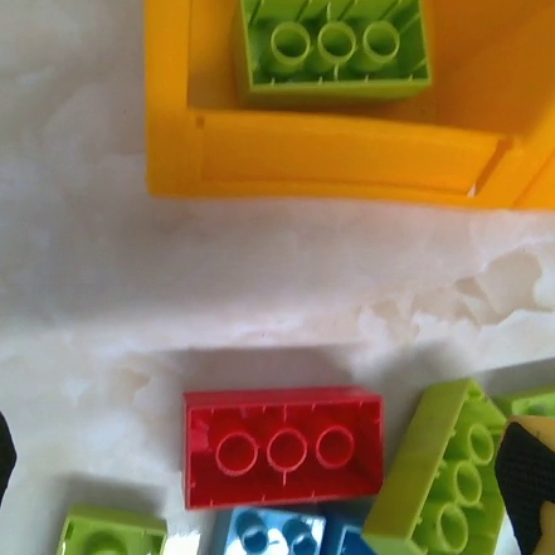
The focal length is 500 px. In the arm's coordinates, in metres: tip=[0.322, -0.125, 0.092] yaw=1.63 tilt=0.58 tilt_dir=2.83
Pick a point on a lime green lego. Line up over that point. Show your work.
Lime green lego: at (439, 501)
Spot straight below the gripper: (198, 374)
Gap right in the picture ≈ 0.069 m
Gap up in the picture ≈ -0.035 m
Picture right, in the arm's axes = (cos(yaw), sin(yaw)) = (cos(1.63), sin(1.63)) = (-0.059, 0.998)
Picture up, in the arm's axes = (-sin(yaw), cos(yaw)) = (-0.998, -0.059)
Move = gap right · picture right + gap up · picture up = 0.069 · (-0.059, 0.998) + (-0.035) · (-0.998, -0.059) = (0.031, 0.071) m
New position = tip + move = (0.322, -0.125) + (0.031, 0.071) = (0.353, -0.054) m
Length of the move = √(0.031² + 0.071²) = 0.077 m
Lined up before moving (within 0.02 m)? 0.077 ≥ 0.02, so no
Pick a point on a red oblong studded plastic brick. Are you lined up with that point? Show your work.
Red oblong studded plastic brick: at (263, 447)
Spot straight below the gripper: (198, 374)
Gap right in the picture ≈ 0.018 m
Gap up in the picture ≈ -0.020 m
Picture right, in the arm's axes = (cos(yaw), sin(yaw)) = (cos(1.63), sin(1.63)) = (-0.059, 0.998)
Picture up, in the arm's axes = (-sin(yaw), cos(yaw)) = (-0.998, -0.059)
Move = gap right · picture right + gap up · picture up = 0.018 · (-0.059, 0.998) + (-0.020) · (-0.998, -0.059) = (0.019, 0.019) m
New position = tip + move = (0.322, -0.125) + (0.019, 0.019) = (0.341, -0.106) m
Length of the move = √(0.019² + 0.019²) = 0.027 m
Lined up (within 0.02 m)? 0.027 ≥ 0.02, so no
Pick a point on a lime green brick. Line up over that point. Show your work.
Lime green brick: at (93, 530)
Spot straight below the gripper: (198, 374)
Gap right in the picture ≈ -0.034 m
Gap up in the picture ≈ -0.046 m
Picture right, in the arm's axes = (cos(yaw), sin(yaw)) = (cos(1.63), sin(1.63)) = (-0.059, 0.998)
Picture up, in the arm's axes = (-sin(yaw), cos(yaw)) = (-0.998, -0.059)
Move = gap right · picture right + gap up · picture up = -0.034 · (-0.059, 0.998) + (-0.046) · (-0.998, -0.059) = (0.048, -0.031) m
New position = tip + move = (0.322, -0.125) + (0.048, -0.031) = (0.370, -0.156) m
Length of the move = √(0.048² + (-0.031)²) = 0.057 m
Lined up before moving (within 0.02 m)? 0.057 ≥ 0.02, so no
